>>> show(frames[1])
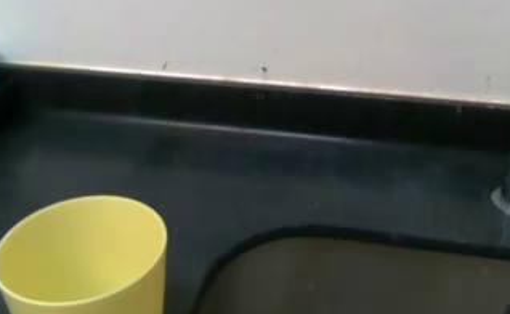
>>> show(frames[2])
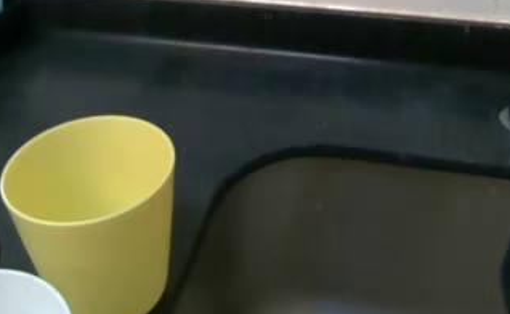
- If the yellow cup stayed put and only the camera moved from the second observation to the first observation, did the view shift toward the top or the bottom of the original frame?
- the top
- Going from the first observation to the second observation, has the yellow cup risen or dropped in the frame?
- risen
